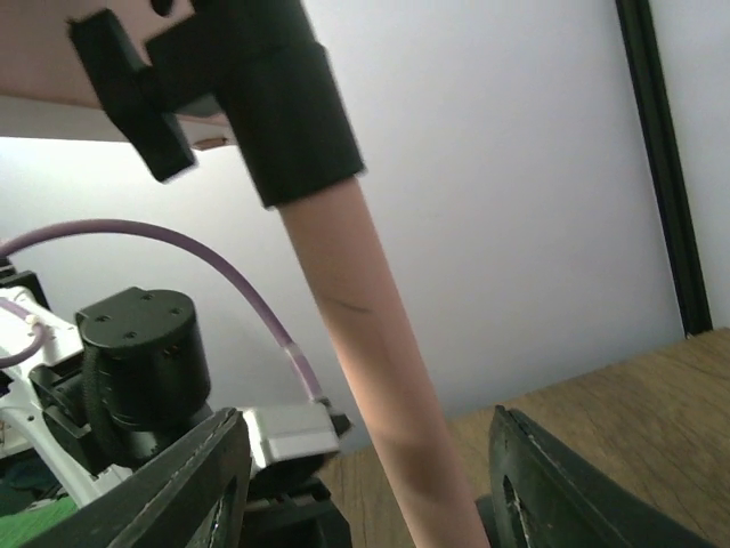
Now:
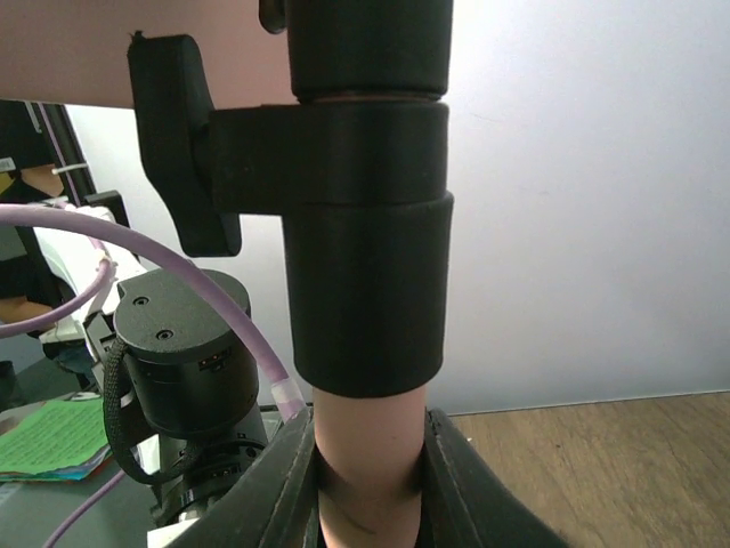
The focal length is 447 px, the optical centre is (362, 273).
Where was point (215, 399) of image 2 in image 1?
moved
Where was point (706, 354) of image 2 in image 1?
[610, 329]
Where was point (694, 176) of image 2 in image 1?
[555, 180]
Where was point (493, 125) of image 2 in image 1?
[380, 166]
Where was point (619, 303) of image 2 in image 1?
[526, 299]
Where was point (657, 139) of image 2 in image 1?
[518, 155]
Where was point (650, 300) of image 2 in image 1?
[551, 292]
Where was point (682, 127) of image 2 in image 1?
[534, 142]
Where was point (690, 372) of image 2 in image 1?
[602, 349]
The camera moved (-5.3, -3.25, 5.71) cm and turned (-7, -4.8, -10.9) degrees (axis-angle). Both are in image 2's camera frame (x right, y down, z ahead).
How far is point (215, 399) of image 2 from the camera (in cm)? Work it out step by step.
Same point in image 1: it moved, so can't triangulate
Estimated depth: about 19.6 cm
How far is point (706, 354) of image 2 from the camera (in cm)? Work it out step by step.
Same point in image 1: (610, 329)
Lens distortion: small
With the camera's turn undone = (610, 329) rotated by (7, 4.8, 10.9) degrees = (646, 327)
Parallax in x = 646 - 706 = -60 px
Pixels from centre = 646 - 362 = 284 px
Depth = (focal length * move right - pixels from centre * move ahead) / parallax = (447 * (-5.3) - 284 * 5.71) / (-60) = (-2369.1 - 1621.64) / (-60) = -3990.74 / (-60) = 66.5 cm
